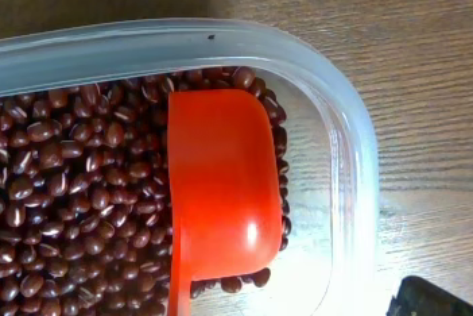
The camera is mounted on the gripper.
How far are the gripper fingertips from the red plastic scoop at (x=223, y=170) (cm)? Reply in plain English.
3.9 centimeters from the fingertips.
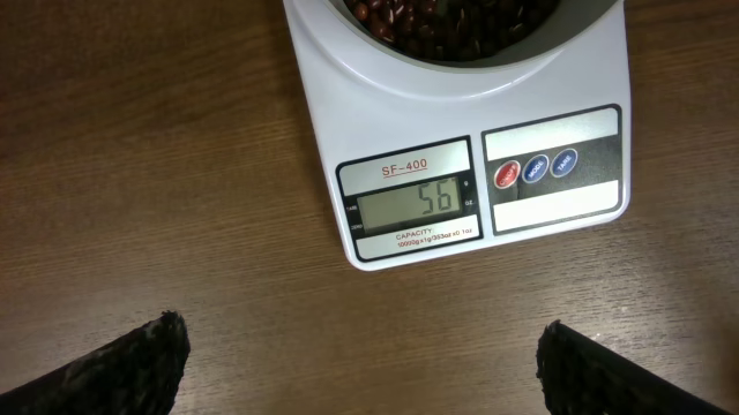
How far are the gripper fingertips from the white scale at (x=476, y=155) (cm)? Reply in plain English.
12.2 centimeters from the fingertips.
